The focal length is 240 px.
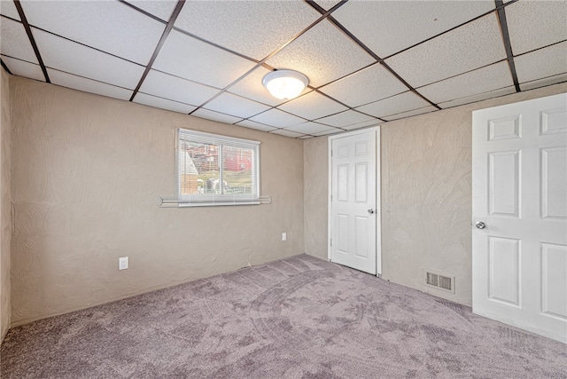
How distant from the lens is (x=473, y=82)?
1999 millimetres

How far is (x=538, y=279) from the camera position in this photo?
6.61ft

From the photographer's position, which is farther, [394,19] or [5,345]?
[5,345]

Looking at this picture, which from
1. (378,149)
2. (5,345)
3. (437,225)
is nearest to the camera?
(5,345)

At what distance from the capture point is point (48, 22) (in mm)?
1325

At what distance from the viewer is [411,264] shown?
2.97m

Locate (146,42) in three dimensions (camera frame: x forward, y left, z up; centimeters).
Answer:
(150, 87, 93)

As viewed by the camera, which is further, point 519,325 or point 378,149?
point 378,149

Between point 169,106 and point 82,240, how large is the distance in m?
1.64

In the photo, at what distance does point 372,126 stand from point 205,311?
10.1 feet

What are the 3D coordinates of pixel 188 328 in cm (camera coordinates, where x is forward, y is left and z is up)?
(206, 83, -121)

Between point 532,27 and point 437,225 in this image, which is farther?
point 437,225

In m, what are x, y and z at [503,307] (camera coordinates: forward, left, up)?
(2.18, -2.03, -1.08)

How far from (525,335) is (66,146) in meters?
4.41

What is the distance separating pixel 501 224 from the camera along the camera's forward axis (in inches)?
86.7

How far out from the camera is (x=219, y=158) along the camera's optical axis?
3.32 metres

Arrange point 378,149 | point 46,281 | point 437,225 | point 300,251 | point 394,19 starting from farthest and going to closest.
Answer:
point 300,251
point 378,149
point 437,225
point 46,281
point 394,19

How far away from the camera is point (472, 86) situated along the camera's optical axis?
208 centimetres

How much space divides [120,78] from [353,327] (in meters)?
2.94

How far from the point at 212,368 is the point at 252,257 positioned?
2065 mm

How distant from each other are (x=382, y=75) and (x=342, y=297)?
2.26 meters

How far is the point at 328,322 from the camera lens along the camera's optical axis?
2.17 m

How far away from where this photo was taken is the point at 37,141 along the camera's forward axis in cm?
213
